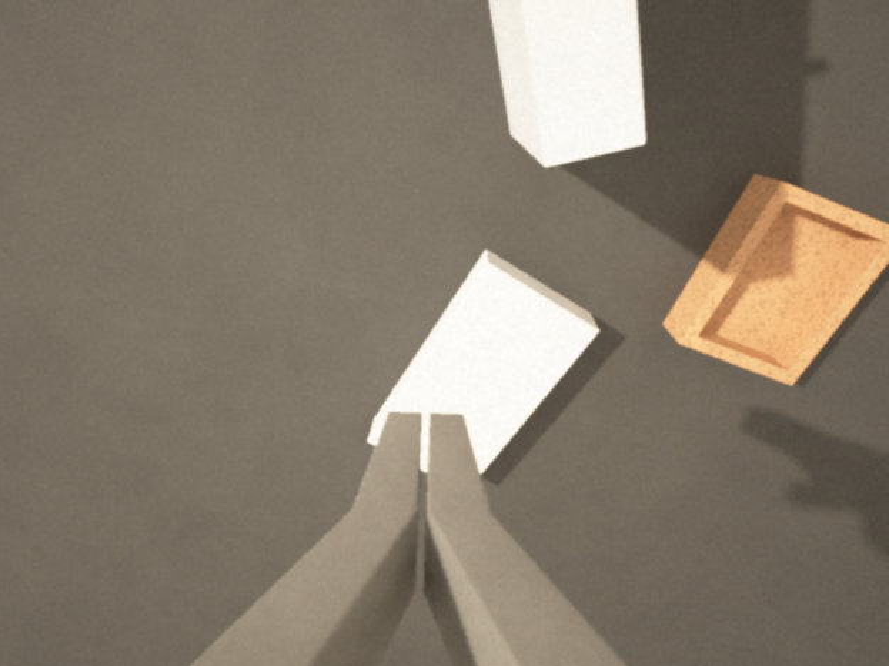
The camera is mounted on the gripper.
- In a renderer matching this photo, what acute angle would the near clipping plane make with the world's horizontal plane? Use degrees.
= 24
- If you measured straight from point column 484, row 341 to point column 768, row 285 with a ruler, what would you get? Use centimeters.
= 13.7
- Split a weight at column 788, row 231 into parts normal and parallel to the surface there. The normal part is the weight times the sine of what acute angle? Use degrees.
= 90
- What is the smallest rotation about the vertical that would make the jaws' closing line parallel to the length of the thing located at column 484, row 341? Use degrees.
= 61
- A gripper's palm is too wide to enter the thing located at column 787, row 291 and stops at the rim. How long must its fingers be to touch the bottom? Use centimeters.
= 1.7
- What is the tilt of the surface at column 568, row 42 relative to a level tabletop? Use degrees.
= 0
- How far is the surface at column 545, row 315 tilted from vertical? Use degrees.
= 90
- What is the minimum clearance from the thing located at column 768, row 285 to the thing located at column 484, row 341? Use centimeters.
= 3.8
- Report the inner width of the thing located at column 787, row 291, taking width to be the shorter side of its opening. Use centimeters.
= 4.8
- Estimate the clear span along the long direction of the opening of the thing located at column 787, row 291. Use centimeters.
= 6.6
